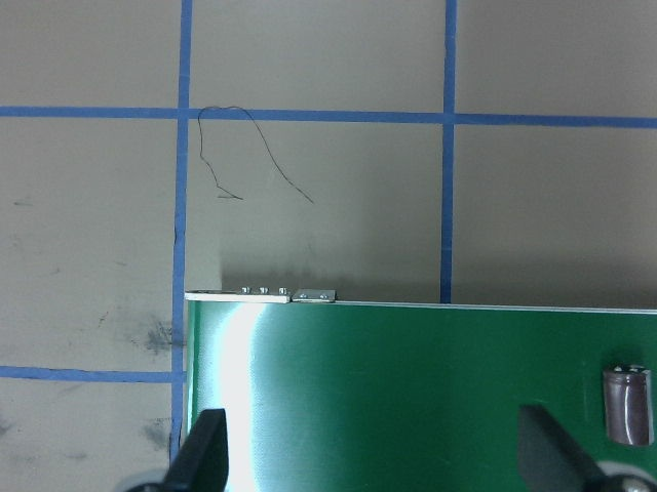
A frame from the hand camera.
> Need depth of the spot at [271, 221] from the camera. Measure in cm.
The spot at [271, 221] sits about 43.5 centimeters away.
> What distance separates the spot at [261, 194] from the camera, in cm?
The depth is 43.5 centimeters.
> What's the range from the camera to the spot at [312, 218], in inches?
It's about 17.1 inches away.
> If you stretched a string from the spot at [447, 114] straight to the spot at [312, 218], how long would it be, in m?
Straight line: 0.155 meters.
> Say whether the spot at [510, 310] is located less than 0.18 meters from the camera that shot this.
no
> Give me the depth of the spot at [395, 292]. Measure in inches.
The spot at [395, 292] sits about 17.0 inches away.
